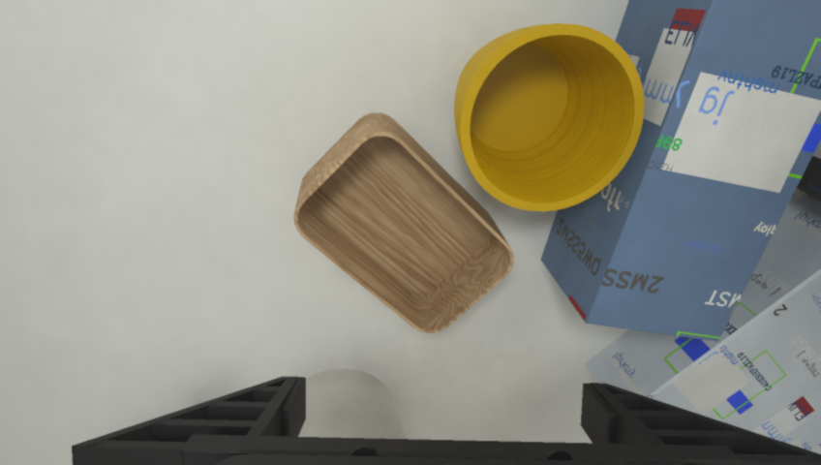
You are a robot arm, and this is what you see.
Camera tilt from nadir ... 25°
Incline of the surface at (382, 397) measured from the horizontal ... 82°
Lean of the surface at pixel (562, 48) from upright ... 10°
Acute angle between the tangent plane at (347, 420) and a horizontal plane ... 86°
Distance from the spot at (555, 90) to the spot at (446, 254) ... 5 in
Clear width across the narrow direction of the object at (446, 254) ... 3 in
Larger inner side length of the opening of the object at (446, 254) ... 4 in
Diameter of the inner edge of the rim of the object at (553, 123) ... 3 in
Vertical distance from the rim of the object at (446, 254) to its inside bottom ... 2 in
